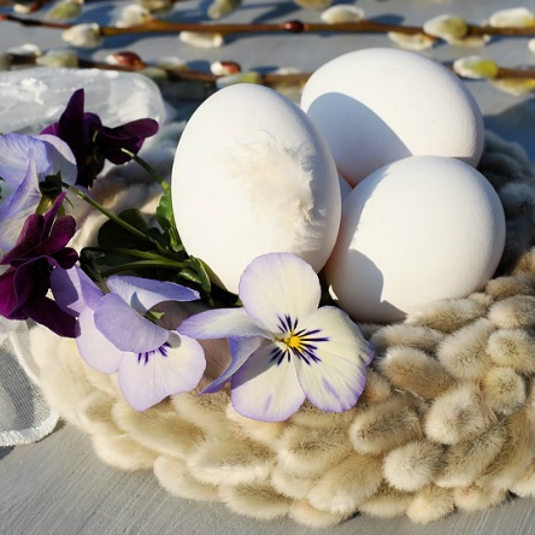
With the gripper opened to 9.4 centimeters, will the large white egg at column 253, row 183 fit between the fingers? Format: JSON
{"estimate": true}
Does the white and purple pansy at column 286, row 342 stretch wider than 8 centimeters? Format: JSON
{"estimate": false}
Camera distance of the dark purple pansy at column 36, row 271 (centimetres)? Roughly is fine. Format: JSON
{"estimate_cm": 39}
